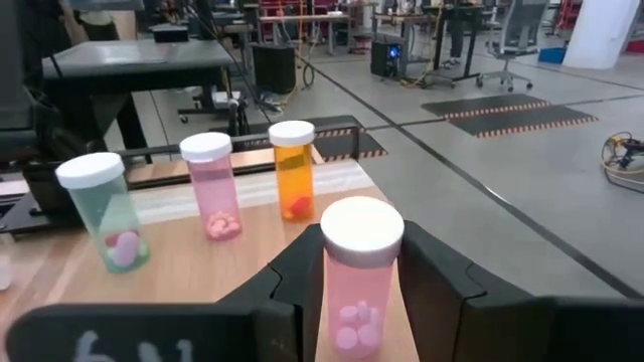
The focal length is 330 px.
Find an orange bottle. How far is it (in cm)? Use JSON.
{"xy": [292, 134], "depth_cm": 18.9}
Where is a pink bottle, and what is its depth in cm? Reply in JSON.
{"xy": [206, 147], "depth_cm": 17.3}
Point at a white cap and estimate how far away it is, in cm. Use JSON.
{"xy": [360, 222], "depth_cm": 10.4}
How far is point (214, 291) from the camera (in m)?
0.165
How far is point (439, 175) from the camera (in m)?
2.297
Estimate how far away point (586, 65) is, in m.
4.594
